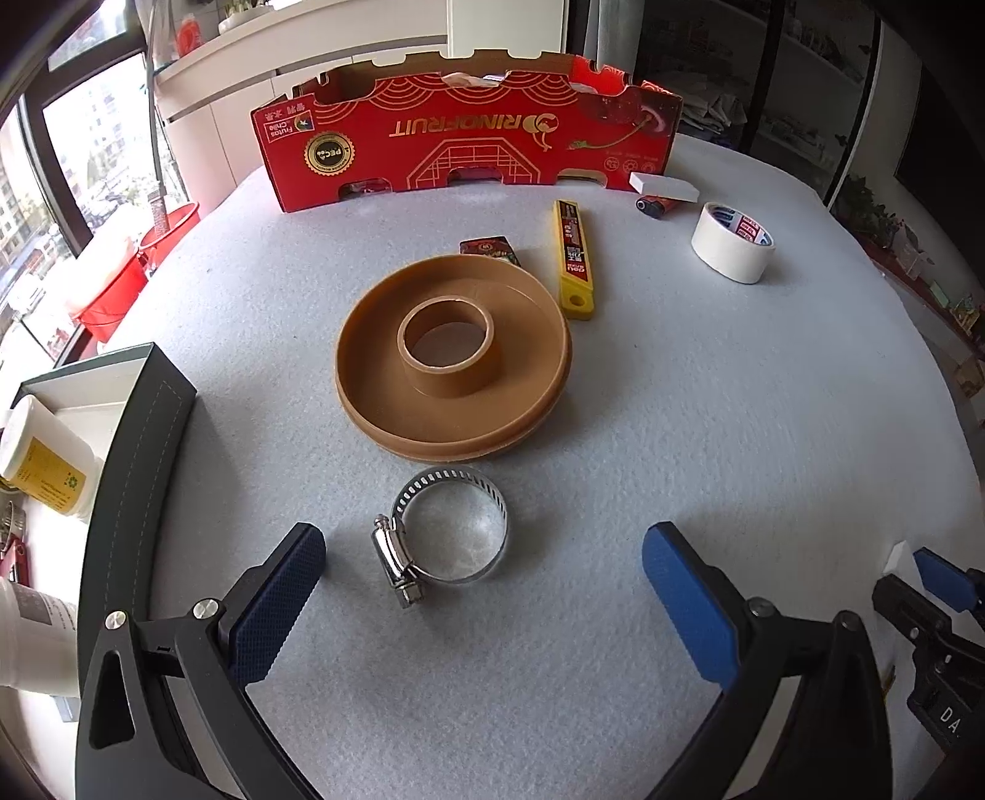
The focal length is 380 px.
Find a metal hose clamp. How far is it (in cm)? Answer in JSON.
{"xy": [405, 576], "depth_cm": 9.7}
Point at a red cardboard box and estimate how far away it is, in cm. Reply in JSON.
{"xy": [361, 128], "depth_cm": 17.8}
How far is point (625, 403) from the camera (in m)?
0.14
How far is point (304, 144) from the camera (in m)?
0.18
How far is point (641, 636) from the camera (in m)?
0.10
